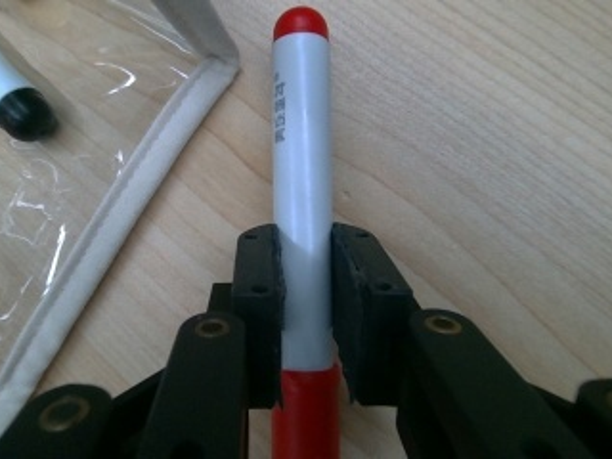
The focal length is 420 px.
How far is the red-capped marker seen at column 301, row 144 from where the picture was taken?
about 8.7 cm
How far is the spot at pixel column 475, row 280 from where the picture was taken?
about 11.6 cm
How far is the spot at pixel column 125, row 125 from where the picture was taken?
about 11.9 cm
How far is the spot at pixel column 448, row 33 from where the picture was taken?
about 12.0 cm
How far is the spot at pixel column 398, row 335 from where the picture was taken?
about 7.3 cm
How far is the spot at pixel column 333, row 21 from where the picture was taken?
about 12.1 cm
